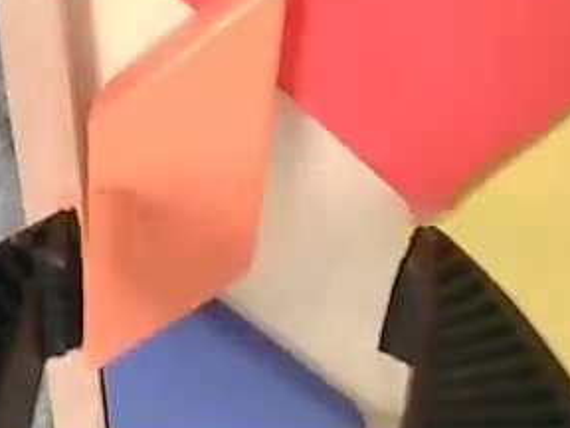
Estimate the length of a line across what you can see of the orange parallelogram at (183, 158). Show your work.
Actual span ≈ 2.8 cm
Endpoints: (85, 149), (268, 167)
Span in the image = sqrt((268 - 85)^2 + (167 - 149)^2) = 184 px
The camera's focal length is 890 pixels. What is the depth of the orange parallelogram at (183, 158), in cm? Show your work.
Distance = focal length * actual span / span in the image = 890 * 2.8 / 184 = 13.5 cm
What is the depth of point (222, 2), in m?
0.13
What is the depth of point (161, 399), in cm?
16.5
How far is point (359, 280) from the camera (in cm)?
15.9
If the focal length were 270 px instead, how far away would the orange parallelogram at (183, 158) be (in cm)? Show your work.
Distance = focal length * actual span / span in the image = 270 * 2.8 / 184 = 4.1 cm
